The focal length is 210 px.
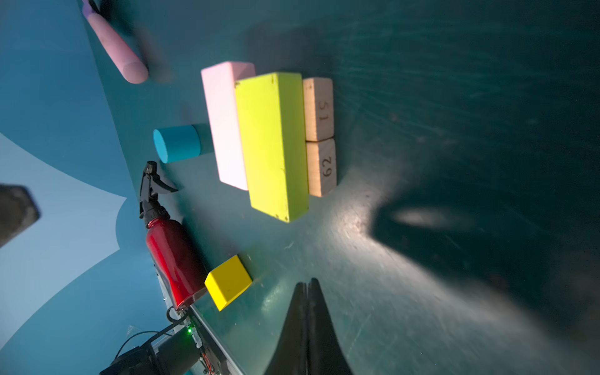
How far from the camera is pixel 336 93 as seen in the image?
0.097m

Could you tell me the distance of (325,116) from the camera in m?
0.096

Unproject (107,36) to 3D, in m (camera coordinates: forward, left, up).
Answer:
(0.243, 0.226, 0.146)

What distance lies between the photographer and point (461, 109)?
0.069m

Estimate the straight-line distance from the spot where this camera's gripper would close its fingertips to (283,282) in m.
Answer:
0.081

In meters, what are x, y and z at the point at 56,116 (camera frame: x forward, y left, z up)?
(0.435, 0.510, 0.106)

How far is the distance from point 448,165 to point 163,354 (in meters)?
0.509

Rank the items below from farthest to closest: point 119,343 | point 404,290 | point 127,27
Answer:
point 119,343
point 127,27
point 404,290

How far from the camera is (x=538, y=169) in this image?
0.200 feet

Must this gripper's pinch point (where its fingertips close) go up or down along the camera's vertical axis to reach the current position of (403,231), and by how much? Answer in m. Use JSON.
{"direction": "up", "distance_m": 0.026}

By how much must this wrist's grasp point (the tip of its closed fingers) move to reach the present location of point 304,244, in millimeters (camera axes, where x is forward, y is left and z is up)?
(45, -2, 6)

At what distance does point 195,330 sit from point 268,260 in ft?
1.156

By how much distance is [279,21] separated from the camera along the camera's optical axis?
0.108 meters

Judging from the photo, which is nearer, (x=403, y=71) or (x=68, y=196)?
(x=403, y=71)

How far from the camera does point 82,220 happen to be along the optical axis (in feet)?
1.635

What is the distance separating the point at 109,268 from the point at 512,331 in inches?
30.34

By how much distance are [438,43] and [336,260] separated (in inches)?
4.20

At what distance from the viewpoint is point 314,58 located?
0.100 meters

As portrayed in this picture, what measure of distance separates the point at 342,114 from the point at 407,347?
11.3cm

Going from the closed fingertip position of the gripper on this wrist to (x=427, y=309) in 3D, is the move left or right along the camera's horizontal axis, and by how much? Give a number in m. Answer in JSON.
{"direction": "right", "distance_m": 0.057}

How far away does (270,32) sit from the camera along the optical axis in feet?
0.375

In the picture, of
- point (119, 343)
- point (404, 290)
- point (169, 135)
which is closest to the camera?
point (404, 290)

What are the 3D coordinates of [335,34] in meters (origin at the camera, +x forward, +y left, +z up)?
(0.091, -0.014, 0.055)

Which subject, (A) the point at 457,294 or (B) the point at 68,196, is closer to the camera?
(A) the point at 457,294

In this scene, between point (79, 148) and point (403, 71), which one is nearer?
point (403, 71)

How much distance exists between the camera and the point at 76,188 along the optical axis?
1.576 feet

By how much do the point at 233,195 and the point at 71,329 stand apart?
2.267 ft
